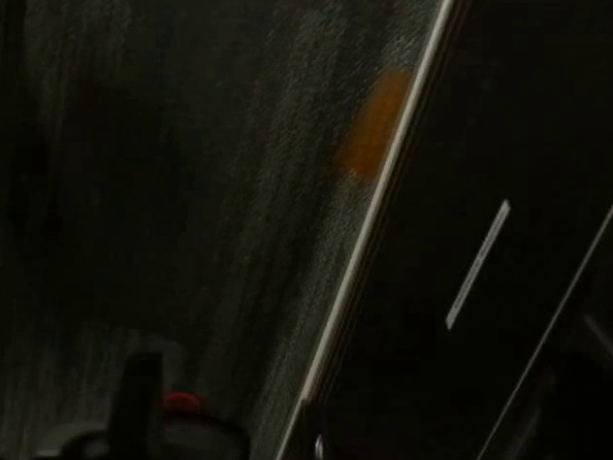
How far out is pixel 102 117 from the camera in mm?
928

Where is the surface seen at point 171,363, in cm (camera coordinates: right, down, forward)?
(-21.2, 20.9, 108.5)

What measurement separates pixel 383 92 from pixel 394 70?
0.097 feet

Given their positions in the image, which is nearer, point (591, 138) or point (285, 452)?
point (591, 138)

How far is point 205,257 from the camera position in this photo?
101.5 centimetres

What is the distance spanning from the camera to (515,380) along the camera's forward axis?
1.216ft

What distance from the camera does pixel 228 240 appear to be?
100.5cm

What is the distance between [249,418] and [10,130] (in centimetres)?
57.2

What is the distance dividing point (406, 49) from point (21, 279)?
24.74 inches

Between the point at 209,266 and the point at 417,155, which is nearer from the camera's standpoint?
the point at 417,155

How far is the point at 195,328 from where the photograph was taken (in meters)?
1.06

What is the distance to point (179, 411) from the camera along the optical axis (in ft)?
3.65

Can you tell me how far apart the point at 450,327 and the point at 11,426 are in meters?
0.92

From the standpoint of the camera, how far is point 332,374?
2.546 ft

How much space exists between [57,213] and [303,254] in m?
0.35

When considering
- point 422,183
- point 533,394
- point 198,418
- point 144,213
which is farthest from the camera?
point 198,418

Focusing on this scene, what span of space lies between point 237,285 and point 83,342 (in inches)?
10.35

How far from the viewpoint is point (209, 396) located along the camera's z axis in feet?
3.65

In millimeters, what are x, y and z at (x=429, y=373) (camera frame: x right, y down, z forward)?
(82, 98, 492)

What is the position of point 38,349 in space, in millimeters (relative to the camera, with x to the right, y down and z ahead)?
(-422, 188, 1071)

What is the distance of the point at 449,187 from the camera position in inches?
21.91

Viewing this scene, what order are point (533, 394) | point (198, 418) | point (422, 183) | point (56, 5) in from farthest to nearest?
point (198, 418) > point (56, 5) > point (422, 183) > point (533, 394)
